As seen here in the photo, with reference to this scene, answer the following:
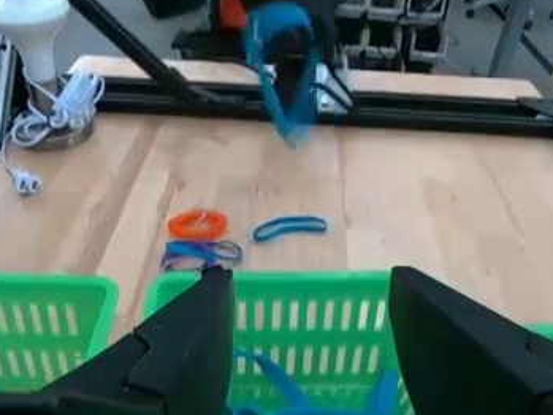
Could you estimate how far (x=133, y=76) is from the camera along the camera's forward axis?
76.2cm

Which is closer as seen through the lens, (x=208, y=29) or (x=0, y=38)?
(x=0, y=38)

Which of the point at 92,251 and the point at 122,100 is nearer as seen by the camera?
the point at 92,251

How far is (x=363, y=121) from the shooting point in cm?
68.8

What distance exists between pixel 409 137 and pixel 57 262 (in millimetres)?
457

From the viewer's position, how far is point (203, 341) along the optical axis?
0.074 m

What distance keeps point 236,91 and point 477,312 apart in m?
0.668

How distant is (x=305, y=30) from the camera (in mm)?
226

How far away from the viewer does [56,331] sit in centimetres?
20.2

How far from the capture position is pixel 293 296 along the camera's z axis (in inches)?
8.05

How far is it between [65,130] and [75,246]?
191 millimetres

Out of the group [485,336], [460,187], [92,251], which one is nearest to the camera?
[485,336]

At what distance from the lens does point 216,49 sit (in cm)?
261.7

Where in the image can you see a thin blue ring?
(281, 48)

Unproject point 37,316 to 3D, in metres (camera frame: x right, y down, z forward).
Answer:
(-0.094, 0.043, 0.198)

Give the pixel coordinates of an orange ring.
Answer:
(197, 224)

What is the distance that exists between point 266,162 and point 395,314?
524 millimetres

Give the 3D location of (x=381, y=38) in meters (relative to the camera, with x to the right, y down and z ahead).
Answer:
(0.475, -0.768, 2.321)

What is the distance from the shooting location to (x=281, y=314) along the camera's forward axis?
8.19 inches
